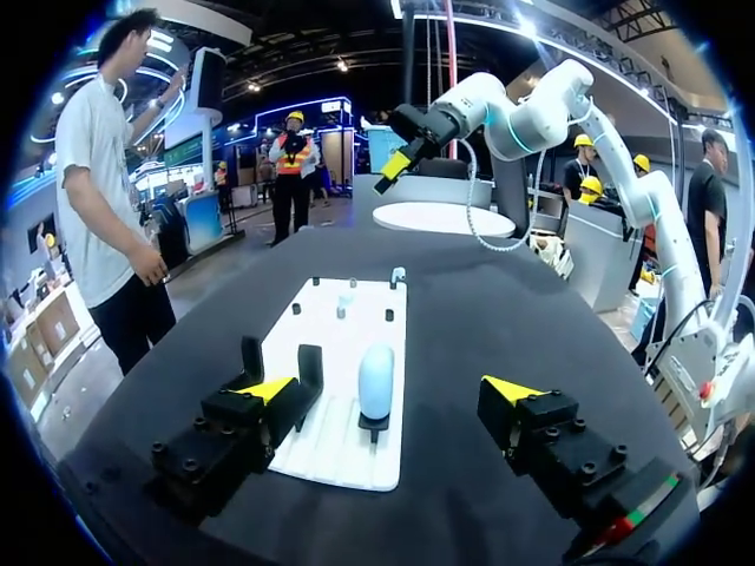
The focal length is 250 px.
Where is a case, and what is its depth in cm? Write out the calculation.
Position in the image: (375, 380)
Endpoints: (357, 384), (393, 385)
Size in pixels = sqrt((393 - 357)^2 + (385 - 384)^2) = 36 px
True size ≈ 2.3 cm
Depth = focal length * true size / size in pixels = 250 * 2.3 / 36 = 16.0 cm
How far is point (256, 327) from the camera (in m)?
0.28
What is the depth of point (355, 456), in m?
0.14
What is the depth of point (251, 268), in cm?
45.4
